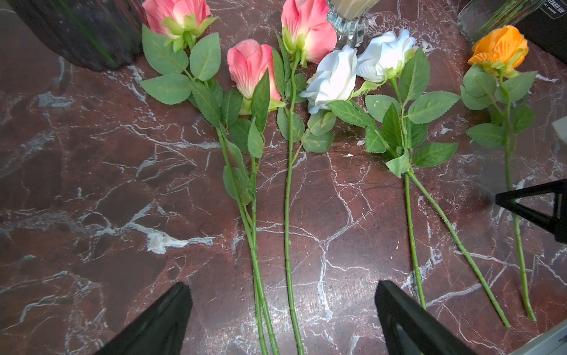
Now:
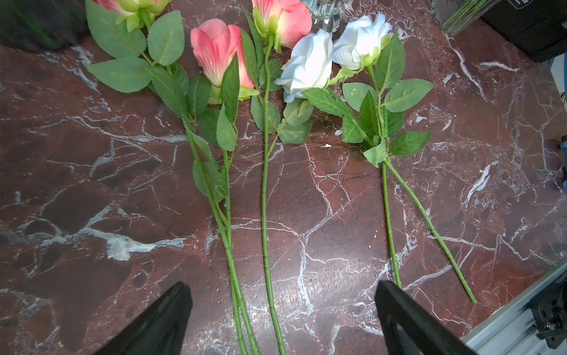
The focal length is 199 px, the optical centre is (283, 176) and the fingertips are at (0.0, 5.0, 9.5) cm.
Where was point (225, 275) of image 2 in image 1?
[249, 275]
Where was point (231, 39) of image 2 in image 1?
[263, 57]
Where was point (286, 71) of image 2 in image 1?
[311, 84]
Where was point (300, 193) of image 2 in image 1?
[322, 200]
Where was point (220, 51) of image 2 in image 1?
[253, 67]
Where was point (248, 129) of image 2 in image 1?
[274, 138]
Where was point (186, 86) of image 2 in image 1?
[220, 98]
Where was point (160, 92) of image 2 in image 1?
[199, 104]
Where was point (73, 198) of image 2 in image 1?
[122, 195]
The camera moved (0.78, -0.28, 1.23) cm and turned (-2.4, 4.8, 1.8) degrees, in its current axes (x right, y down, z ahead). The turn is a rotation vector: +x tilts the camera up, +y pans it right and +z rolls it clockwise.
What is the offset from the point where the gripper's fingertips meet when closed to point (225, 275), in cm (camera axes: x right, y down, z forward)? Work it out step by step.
In image 1: (249, 275)
Lens distortion: small
Without the rotation = (249, 275) rotated by (2.4, -4.8, -1.8) degrees = (235, 268)
Parallax in x = 235 - 225 = 10 px
Pixels from centre = 235 - 283 = -48 px
Depth = (focal length · move right - pixels from centre · move ahead) / parallax = (199 · 0.78 - (-48) · 1.23) / 10 = (155.22 - (-59.04)) / 10 = 214.26 / 10 = 21.4 cm
Right of the camera ≈ -6.2 cm
Down from the camera ≈ 10.0 cm
Offset = (right, down, depth) - fingertips = (-6.2, 10.0, 21.4) - (0.0, 5.0, 9.5) = (-6.2, 5.0, 11.9) cm
If I closed now, would that point be between the fingertips? no
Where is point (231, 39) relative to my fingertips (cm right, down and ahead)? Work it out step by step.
In image 1: (263, 57)
Lens distortion: small
Without the rotation = (263, 57) rotated by (2.4, -4.8, -1.8) degrees = (241, 45)
Parallax in x = 241 - 231 = 10 px
Pixels from centre = 241 - 283 = -42 px
Depth = (focal length · move right - pixels from centre · move ahead) / parallax = (199 · 0.78 - (-42) · 1.23) / 10 = (155.22 - (-51.66)) / 10 = 206.88 / 10 = 20.7 cm
Right of the camera ≈ -5.4 cm
Down from the camera ≈ -13.3 cm
Offset = (right, down, depth) - fingertips = (-5.4, -13.3, 20.7) - (0.0, 5.0, 9.5) = (-5.4, -18.3, 11.2) cm
If I closed now, would that point be between the fingertips? no
